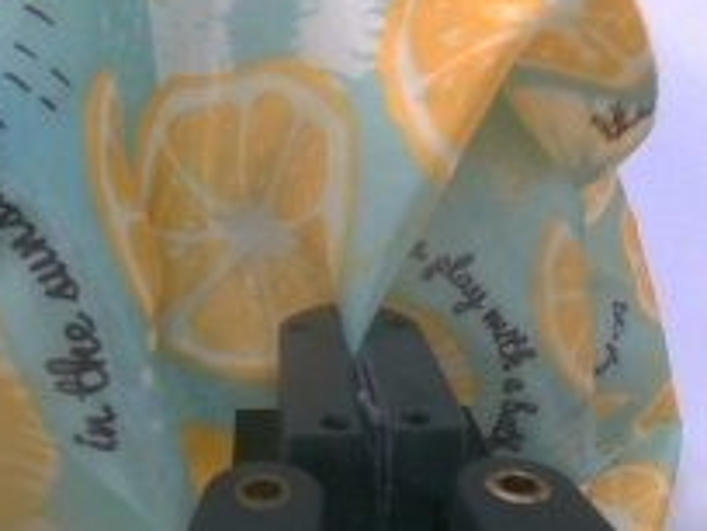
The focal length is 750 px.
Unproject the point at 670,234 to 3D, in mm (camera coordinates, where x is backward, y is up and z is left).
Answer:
(-320, 12, -127)

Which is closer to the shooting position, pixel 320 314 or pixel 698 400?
pixel 320 314

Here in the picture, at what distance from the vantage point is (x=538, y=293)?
13.4 centimetres

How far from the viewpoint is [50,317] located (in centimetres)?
8.8

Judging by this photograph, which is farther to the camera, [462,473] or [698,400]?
[698,400]

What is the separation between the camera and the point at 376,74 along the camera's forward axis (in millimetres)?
106

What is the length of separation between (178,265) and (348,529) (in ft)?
0.174

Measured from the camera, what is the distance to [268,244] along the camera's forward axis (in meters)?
0.118

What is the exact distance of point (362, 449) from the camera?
82mm

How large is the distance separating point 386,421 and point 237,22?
0.067 meters

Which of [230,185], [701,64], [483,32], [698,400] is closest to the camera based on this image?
[483,32]

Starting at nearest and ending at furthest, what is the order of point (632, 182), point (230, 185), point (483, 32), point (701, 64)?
point (483, 32)
point (230, 185)
point (632, 182)
point (701, 64)

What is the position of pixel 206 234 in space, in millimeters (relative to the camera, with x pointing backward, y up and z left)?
(-118, 5, 23)

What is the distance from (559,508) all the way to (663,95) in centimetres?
33.2

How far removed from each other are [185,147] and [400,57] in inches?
1.38

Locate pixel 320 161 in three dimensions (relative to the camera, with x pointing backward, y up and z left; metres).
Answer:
(-0.112, 0.015, 0.005)

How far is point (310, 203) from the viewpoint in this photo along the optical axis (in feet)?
0.376

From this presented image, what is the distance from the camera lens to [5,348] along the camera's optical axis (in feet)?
0.282

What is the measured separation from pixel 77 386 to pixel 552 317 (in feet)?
0.272

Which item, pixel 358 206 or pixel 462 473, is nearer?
pixel 462 473

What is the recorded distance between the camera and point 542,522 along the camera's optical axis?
6.8cm

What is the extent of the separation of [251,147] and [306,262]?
0.020 m

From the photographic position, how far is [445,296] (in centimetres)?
12.8
